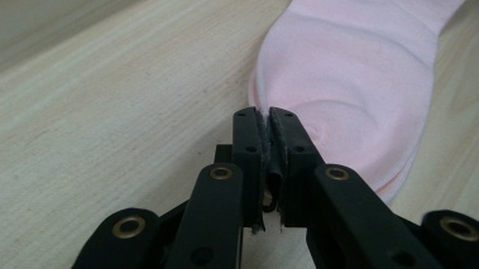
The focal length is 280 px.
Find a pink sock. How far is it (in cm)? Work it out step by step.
Pixel: (344, 71)
Edges: (276, 23), (432, 82)
Apparent span = √((432 - 276)² + (82 - 23)²) = 167 px
True span ≈ 8.6 cm
Depth = focal length × true span / apparent span = 280 × 8.6 / 167 = 14.4 cm
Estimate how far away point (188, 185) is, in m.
0.11
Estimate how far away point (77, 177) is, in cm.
10.1
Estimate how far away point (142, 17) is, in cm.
13.6
